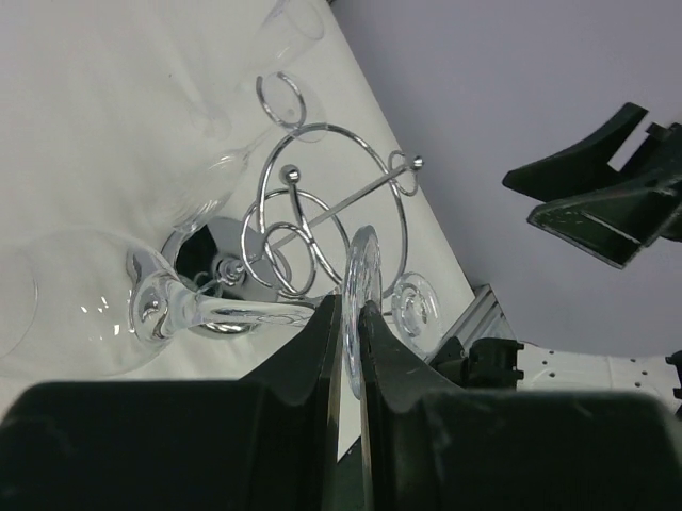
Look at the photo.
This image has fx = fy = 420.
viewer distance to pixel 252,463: 0.037 m
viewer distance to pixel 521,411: 0.033 m
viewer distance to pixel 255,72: 0.641 m
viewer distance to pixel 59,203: 0.401 m
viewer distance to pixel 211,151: 0.541 m
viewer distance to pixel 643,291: 0.753 m
